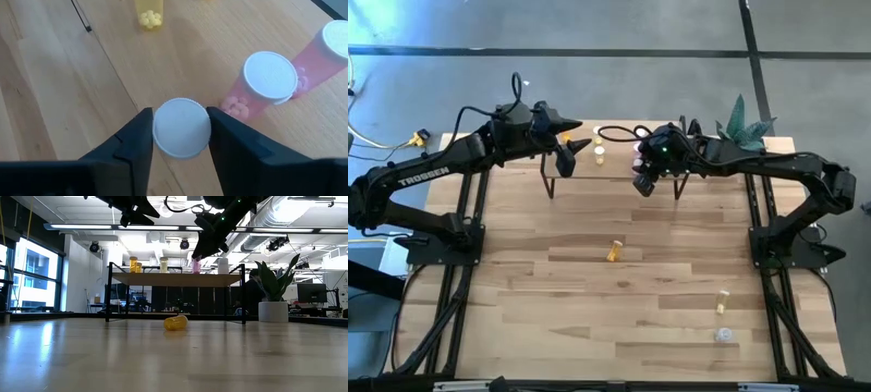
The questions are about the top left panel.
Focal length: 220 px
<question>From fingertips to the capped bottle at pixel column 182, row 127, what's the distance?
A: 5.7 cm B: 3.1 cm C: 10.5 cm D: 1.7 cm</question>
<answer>D: 1.7 cm</answer>
